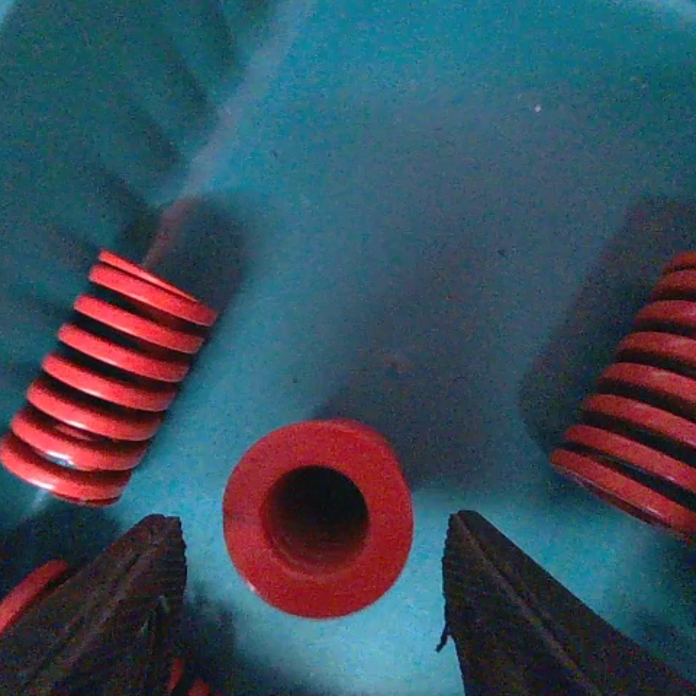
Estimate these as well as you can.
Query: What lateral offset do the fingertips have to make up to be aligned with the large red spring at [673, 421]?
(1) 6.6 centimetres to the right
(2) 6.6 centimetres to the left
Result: 1
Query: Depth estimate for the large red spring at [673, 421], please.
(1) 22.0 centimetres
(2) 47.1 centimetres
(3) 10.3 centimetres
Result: 3
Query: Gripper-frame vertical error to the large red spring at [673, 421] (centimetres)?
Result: 1.4 centimetres up.
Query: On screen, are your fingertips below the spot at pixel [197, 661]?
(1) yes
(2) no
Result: 2
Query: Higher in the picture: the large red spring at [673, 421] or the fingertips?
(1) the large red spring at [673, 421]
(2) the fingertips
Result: 1
